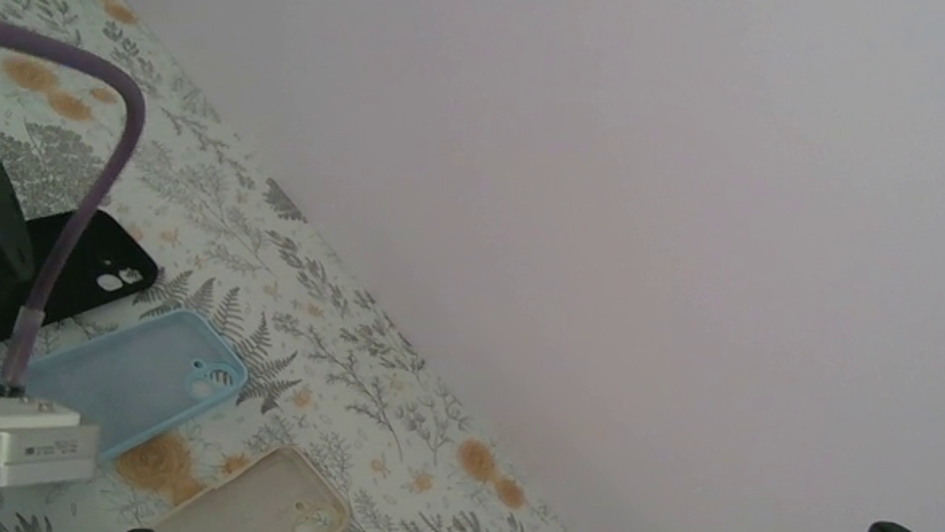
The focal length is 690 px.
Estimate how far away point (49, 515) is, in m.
0.380
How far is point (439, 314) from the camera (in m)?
0.624
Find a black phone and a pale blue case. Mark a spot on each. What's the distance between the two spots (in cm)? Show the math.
Black phone: pixel (108, 270), depth ≈ 49.5 cm
Pale blue case: pixel (155, 372), depth ≈ 46.8 cm
Offset across the image ≈ 8.6 cm
Depth offset = 49.5 − 46.8 = 2.7 cm
Straight-line distance = √(offset across the image² + depth offset²) = √(8.6² + 2.7²) = 9.0 cm
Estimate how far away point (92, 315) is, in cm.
47.0
